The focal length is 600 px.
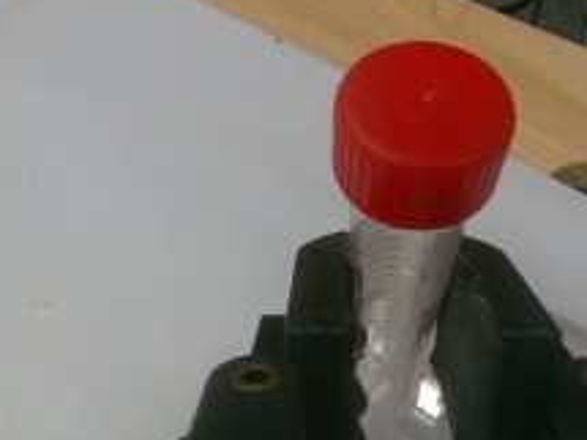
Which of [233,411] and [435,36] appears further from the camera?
[435,36]

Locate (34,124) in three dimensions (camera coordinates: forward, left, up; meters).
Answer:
(0.254, 0.106, 0.039)

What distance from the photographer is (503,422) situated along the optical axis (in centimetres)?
7.3

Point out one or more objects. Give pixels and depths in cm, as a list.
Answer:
- red cap (424, 132): 5.3 cm

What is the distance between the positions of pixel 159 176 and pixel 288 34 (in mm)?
114

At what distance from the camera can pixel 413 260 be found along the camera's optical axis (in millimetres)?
73

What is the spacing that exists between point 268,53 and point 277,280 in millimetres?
113

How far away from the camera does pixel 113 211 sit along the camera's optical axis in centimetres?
22.5

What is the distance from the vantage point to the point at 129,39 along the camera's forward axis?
10.99 inches

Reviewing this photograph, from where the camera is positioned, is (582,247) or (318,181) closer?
(582,247)

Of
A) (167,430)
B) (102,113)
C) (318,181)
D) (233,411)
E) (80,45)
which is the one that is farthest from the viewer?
(80,45)

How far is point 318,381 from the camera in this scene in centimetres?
7.5

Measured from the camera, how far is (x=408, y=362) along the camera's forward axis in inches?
3.79

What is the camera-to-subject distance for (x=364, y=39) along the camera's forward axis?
29.5cm

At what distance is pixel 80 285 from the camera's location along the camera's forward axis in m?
0.21

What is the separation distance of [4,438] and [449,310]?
0.15 m

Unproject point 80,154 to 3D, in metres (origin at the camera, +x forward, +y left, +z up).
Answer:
(0.242, 0.083, 0.025)

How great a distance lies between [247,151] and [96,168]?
5.8 cm
